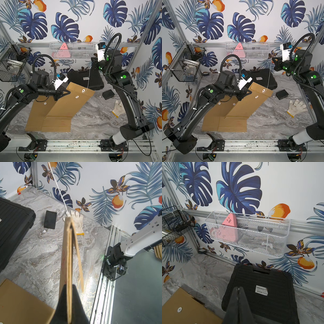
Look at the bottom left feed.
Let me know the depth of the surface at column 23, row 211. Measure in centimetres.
45.7 centimetres
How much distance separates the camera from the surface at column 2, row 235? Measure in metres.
0.361 metres
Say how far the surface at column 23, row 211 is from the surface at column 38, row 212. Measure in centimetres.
13.6 centimetres
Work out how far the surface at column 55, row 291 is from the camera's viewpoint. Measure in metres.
0.409 metres
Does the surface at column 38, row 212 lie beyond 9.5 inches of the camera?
yes
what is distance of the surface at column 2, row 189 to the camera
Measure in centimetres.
50.7 centimetres
